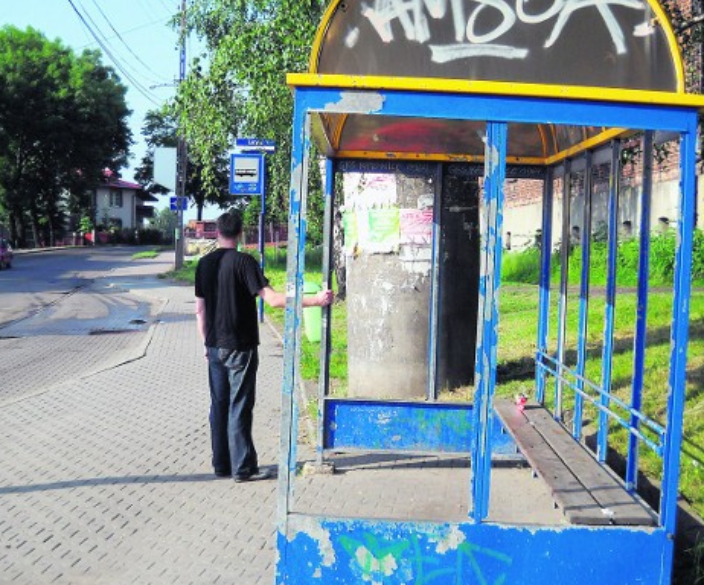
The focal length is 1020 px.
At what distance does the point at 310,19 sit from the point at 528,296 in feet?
22.0

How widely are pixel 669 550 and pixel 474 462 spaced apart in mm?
868

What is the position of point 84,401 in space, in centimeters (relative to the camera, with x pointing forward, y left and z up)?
(1056, 278, -113)

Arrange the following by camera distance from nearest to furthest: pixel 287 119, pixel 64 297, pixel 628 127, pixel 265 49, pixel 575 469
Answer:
1. pixel 628 127
2. pixel 575 469
3. pixel 265 49
4. pixel 287 119
5. pixel 64 297

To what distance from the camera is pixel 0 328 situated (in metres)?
19.1

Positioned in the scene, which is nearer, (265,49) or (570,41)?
(570,41)

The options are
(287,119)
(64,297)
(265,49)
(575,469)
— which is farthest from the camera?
(64,297)

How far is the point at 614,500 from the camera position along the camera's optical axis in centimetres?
473

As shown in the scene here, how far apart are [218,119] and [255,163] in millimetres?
938

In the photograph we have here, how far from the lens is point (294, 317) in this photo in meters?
4.36

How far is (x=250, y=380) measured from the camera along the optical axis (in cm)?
702

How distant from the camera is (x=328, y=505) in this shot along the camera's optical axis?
640 centimetres

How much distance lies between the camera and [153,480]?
7.12m

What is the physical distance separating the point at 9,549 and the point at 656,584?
3401mm

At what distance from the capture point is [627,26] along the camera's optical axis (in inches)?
173

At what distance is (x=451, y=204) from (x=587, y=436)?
8.30ft

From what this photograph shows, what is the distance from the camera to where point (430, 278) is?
27.8 ft

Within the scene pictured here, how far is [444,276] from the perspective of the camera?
8717mm

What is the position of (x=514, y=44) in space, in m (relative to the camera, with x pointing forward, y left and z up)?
(4.42, -0.70, 1.07)

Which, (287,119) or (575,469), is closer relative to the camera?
(575,469)

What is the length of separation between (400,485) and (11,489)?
2621 millimetres

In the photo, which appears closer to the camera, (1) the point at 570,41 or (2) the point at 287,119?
(1) the point at 570,41

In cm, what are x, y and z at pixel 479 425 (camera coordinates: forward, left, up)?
(447, -55, -58)
